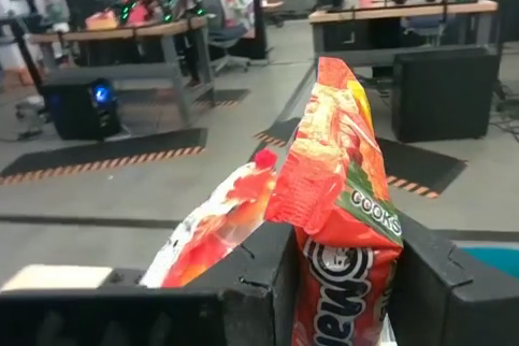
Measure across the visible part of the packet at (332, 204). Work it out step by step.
True span ≈ 3.2 cm
Endpoints: (268, 219), (387, 193)
Span in pixels = √((387 - 268)² + (219 - 193)²) = 122 px
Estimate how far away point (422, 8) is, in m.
2.239
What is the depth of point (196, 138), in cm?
266.8
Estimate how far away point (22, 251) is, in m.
1.621
